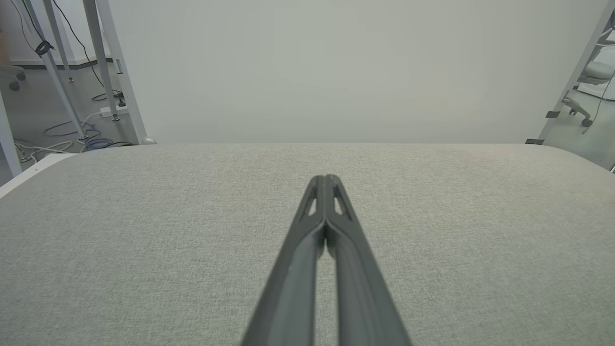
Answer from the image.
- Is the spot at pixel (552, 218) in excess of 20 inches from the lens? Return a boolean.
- False
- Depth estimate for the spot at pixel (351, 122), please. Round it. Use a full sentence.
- The spot at pixel (351, 122) is at a depth of 28 inches.
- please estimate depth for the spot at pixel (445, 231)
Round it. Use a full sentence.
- The camera's distance to the spot at pixel (445, 231) comes out to 11 inches.
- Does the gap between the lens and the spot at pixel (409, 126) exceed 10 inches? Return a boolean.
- True
